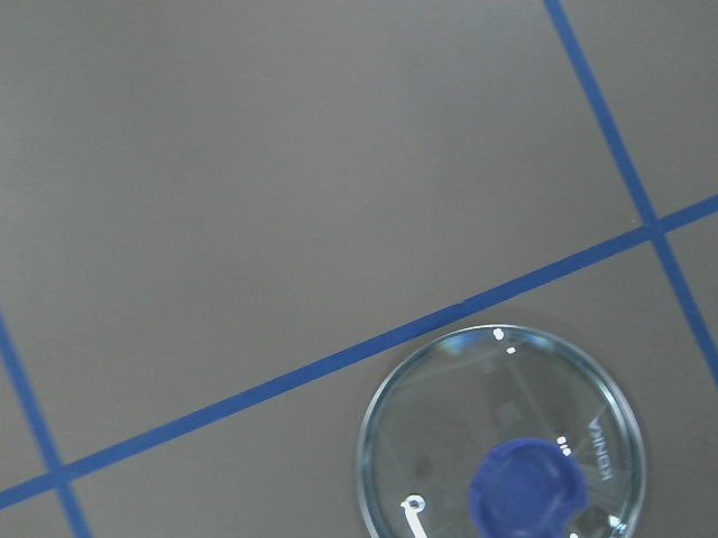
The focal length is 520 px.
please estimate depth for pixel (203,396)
around 32.4 cm
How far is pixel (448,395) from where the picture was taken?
around 32.7 cm
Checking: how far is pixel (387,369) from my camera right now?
around 32.7 cm
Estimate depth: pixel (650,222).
around 33.4 cm
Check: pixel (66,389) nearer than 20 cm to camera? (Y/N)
N
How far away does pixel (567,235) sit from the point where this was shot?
around 33.3 cm
